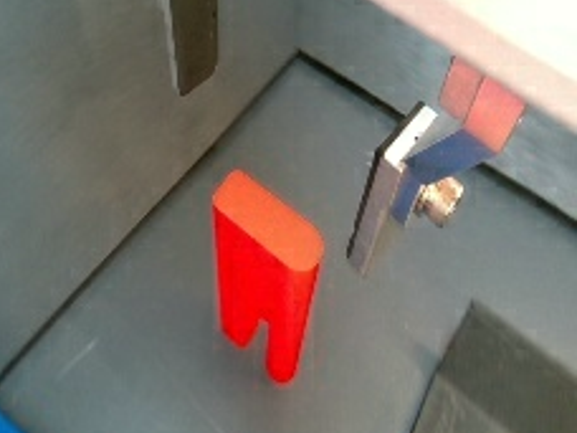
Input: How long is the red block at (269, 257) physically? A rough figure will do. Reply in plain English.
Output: Roughly 10 centimeters at its longest.
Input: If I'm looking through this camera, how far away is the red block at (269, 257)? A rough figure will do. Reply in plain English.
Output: The depth is 17 centimeters.
